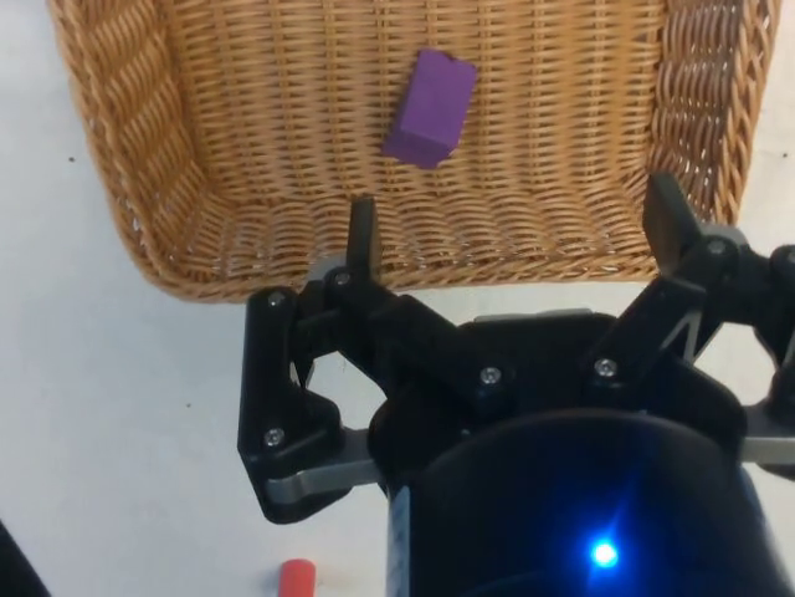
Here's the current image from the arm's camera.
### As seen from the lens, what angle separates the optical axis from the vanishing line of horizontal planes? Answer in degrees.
54°

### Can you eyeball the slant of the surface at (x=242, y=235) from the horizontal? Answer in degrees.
71°

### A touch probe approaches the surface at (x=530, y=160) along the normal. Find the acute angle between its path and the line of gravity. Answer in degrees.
2°

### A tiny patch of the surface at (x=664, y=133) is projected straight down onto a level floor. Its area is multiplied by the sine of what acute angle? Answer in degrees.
37°

